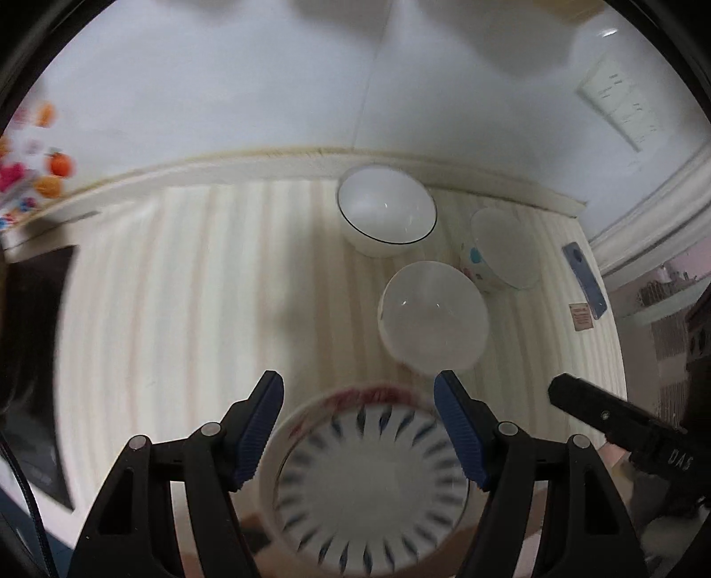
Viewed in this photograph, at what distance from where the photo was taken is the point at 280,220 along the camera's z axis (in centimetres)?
31.2

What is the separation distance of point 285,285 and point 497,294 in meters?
0.272

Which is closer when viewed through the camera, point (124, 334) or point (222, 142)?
point (124, 334)

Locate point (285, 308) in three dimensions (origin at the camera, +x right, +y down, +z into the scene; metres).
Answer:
(-0.076, 0.004, 0.278)

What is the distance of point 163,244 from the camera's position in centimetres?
27.2

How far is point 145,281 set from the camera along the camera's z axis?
0.831 ft

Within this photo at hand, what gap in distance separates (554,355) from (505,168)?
1.007 ft

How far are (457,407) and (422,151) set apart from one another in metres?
0.353

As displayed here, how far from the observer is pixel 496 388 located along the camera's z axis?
0.292m

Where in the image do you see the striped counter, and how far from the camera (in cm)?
(178, 289), 26.0 cm

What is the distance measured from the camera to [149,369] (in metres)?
0.224

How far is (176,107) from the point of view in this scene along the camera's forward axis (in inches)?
7.56

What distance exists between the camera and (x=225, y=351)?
25.1cm

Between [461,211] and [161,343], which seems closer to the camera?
[161,343]

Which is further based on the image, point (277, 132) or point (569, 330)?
point (569, 330)

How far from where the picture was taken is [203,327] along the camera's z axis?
0.254 metres

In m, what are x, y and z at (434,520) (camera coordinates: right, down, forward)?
(0.075, 0.214, 0.198)

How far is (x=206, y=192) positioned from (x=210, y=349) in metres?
0.212
